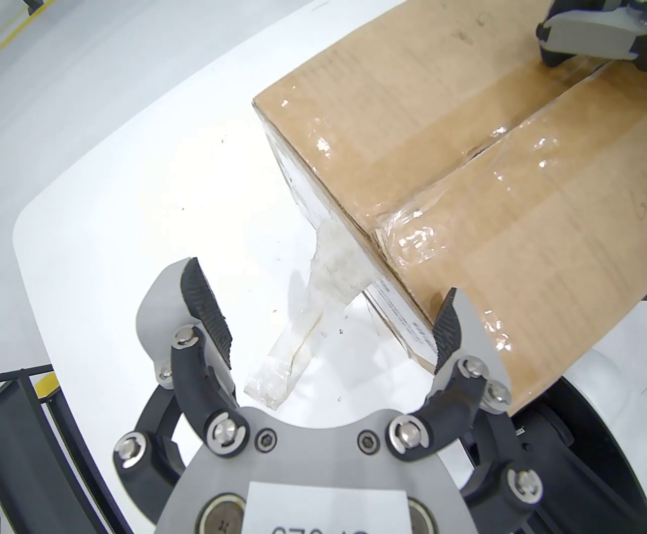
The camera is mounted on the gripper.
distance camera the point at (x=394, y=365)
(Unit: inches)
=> 10.8 in
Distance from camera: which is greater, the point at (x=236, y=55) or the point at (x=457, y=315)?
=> the point at (x=236, y=55)
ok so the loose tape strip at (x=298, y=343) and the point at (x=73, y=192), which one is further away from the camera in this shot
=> the point at (x=73, y=192)
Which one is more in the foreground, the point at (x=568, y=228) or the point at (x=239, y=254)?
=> the point at (x=568, y=228)
